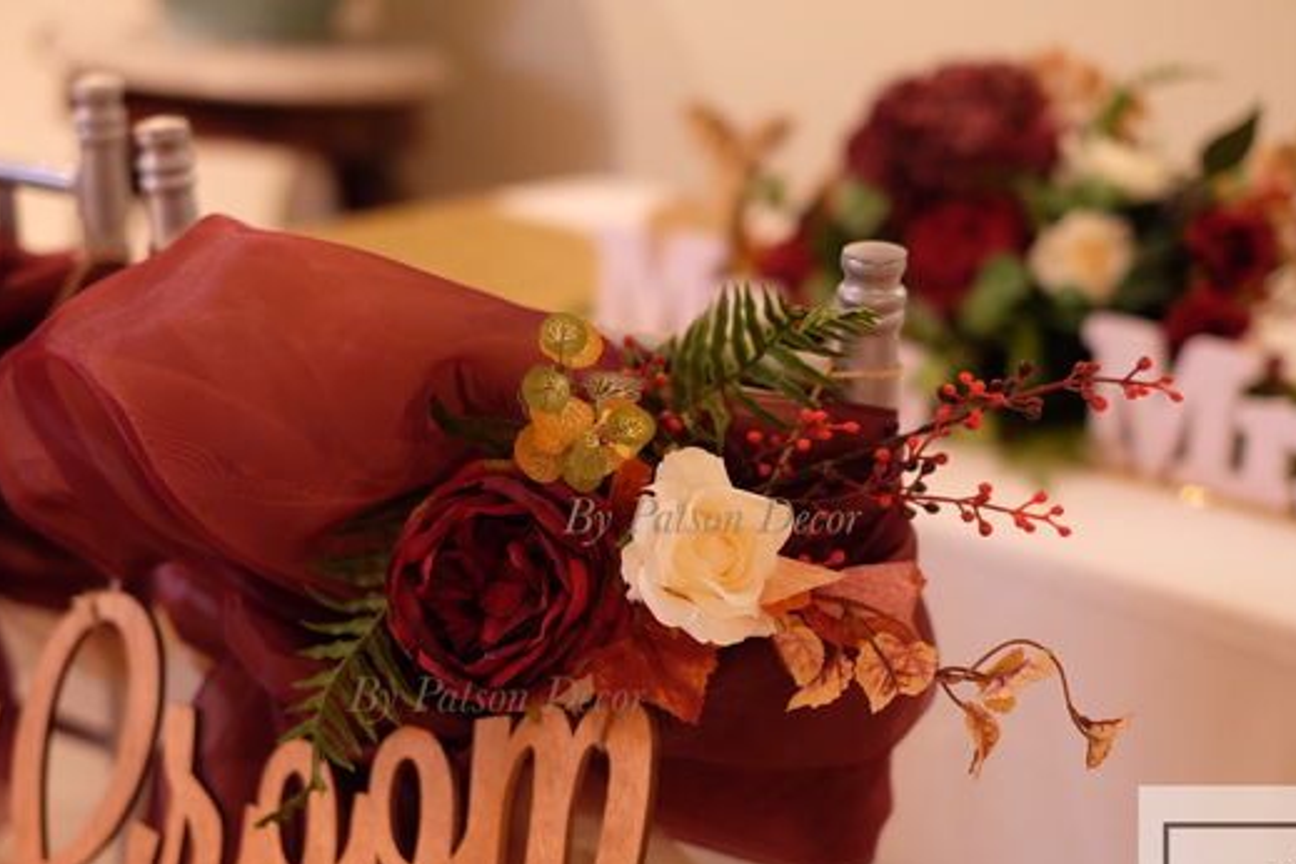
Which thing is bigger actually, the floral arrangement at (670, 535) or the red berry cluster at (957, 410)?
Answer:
the floral arrangement
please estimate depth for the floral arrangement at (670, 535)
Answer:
84.1 cm
